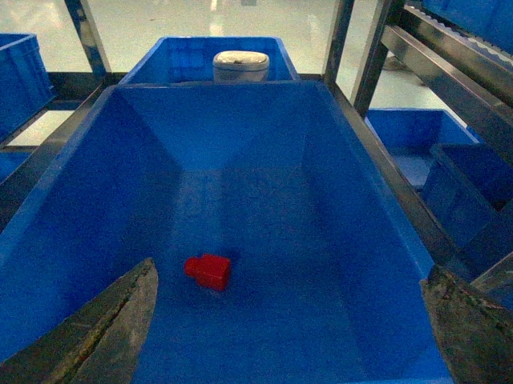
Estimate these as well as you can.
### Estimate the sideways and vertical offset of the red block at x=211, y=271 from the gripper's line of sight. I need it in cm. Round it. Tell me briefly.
8 cm left and 22 cm down.

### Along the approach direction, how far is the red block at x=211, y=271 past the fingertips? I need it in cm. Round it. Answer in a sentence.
The red block at x=211, y=271 is 23 cm ahead.

